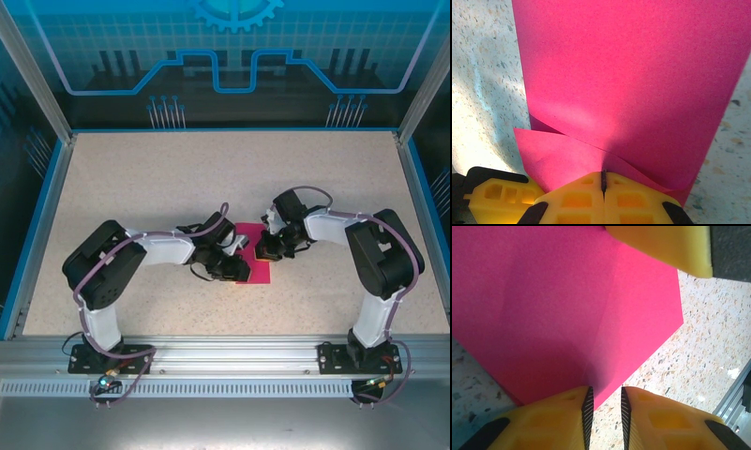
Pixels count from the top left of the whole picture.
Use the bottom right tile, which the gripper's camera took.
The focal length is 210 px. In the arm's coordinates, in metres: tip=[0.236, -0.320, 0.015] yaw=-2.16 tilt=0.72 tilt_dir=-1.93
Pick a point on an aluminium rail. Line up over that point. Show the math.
Aluminium rail: pixel (728, 408)
Going straight down, the gripper lands at: (598, 390)
Error right in the picture: about 0.193 m
Error up in the picture: about -0.120 m
Picture right, in the arm's axes = (cos(yaw), sin(yaw)) = (cos(-2.16), sin(-2.16)) = (-0.556, -0.831)
Picture up, in the arm's axes = (-sin(yaw), cos(yaw)) = (0.831, -0.556)
Move = error right * picture right + error up * picture up = 0.193 * (-0.556, -0.831) + (-0.120) * (0.831, -0.556) = (-0.207, -0.094) m
Goal = tip + move = (0.236, -0.320) + (-0.207, -0.094) = (0.029, -0.414) m
Distance to move = sqrt((-0.207)^2 + (-0.094)^2) = 0.227 m
Lined up already (within 0.02 m)? 0.227 >= 0.02, so no
